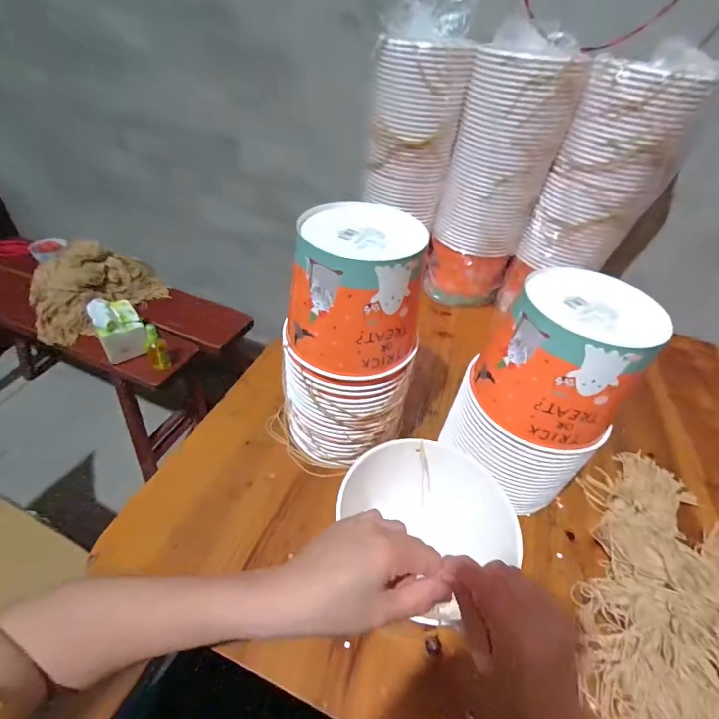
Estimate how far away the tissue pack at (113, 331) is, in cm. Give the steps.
Edge pixels: (98, 298), (124, 362)
True span ~ 16.9 cm
Apparent span = sqrt((124 - 98)**2 + (362 - 298)**2) = 69 px
Focal length ~ 380 px
Distance = focal length * true span / apparent span = 380 * 16.9 / 69 = 93.1 cm
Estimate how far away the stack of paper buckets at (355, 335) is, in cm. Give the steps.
Edge pixels: (365, 201), (336, 468)
True span ~ 33.5 cm
Apparent span = sqrt((365 - 336)**2 + (468 - 201)**2) = 269 px
Distance = focal length * true span / apparent span = 380 * 33.5 / 269 = 47.3 cm
